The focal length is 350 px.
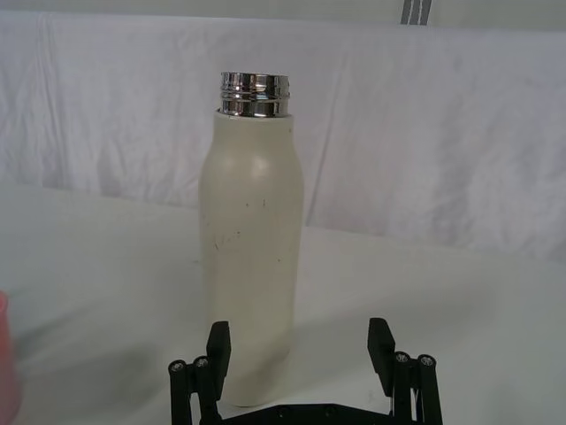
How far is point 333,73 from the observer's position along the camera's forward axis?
0.533 meters

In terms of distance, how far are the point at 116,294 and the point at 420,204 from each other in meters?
0.468

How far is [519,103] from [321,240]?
35.3 cm

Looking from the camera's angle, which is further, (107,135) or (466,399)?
(107,135)

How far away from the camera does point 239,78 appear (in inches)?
7.16

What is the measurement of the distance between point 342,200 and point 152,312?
14.26 inches

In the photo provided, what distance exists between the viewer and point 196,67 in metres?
0.578

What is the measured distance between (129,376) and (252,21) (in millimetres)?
511

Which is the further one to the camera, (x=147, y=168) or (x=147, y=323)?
(x=147, y=168)

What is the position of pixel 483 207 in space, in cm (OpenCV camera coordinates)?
(32.0, -1.7, 56.2)

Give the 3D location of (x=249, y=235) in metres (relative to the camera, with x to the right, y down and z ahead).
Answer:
(-0.020, 0.009, 0.195)

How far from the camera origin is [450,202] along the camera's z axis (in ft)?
1.865

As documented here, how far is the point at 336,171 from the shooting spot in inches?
23.00

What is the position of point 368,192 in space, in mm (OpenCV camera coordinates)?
(138, -43, 587)

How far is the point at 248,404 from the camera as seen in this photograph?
0.777 ft

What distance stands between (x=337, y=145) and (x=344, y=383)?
0.385 m

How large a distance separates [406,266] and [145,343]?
0.338 metres

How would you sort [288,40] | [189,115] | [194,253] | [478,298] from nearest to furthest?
[478,298], [194,253], [288,40], [189,115]

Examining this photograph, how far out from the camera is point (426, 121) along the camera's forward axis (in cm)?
53.5

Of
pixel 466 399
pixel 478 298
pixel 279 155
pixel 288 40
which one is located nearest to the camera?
pixel 279 155

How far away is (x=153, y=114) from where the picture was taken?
623 mm

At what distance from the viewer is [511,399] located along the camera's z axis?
0.274 metres
